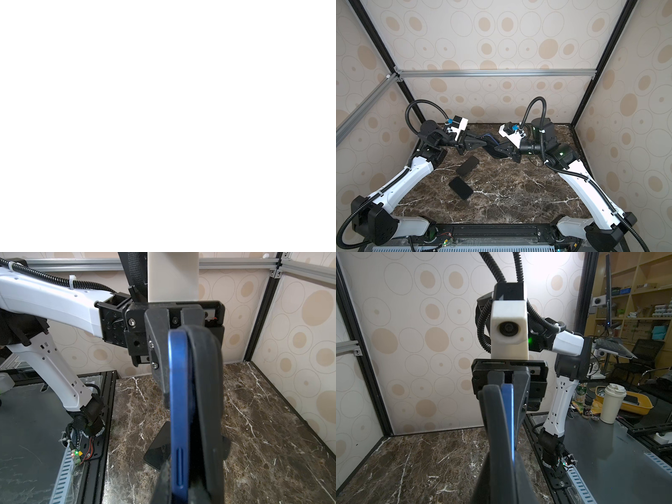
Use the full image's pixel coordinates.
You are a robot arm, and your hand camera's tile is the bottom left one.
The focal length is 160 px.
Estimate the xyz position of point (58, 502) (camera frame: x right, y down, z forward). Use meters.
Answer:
(-0.281, 0.302, 0.424)

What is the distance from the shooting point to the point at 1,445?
54.9cm

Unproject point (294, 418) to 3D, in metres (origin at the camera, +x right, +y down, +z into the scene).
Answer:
(0.486, 0.145, 0.560)

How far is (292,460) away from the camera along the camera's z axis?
0.455 m

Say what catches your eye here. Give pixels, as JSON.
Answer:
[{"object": "black phone case", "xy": [205, 387]}]

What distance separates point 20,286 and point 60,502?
465 millimetres

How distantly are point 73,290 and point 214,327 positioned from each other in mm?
217

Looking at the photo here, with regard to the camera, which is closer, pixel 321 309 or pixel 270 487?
pixel 270 487

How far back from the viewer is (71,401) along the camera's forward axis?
0.422 metres

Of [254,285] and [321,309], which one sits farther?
[254,285]

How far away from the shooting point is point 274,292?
0.659m

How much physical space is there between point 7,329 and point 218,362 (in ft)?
1.241

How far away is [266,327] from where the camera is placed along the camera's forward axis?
0.729m

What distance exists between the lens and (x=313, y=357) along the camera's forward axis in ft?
1.725

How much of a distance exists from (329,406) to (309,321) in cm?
29.0

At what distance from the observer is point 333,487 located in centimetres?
39.5

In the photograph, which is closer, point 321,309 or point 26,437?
point 321,309

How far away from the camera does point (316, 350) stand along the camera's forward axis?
0.515m
